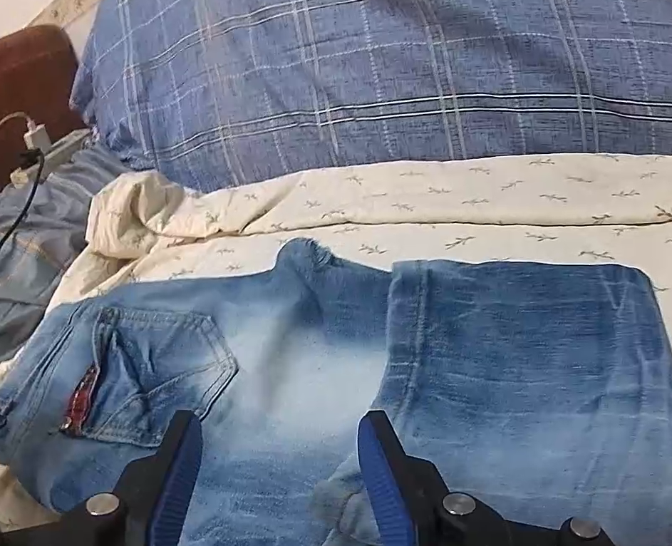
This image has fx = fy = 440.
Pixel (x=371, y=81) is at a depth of 46.8 cm.
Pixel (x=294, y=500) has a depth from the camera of 18.1 cm.
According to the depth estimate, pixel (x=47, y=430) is 21.8 cm from the camera.
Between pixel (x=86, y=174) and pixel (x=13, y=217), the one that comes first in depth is pixel (x=13, y=217).
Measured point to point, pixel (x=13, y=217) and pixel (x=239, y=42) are 39.7 cm apart.
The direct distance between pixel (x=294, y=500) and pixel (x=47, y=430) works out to 16.7 cm.
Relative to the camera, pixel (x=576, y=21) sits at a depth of 35.5 cm.
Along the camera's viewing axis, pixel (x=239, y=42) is 51.3 cm out.
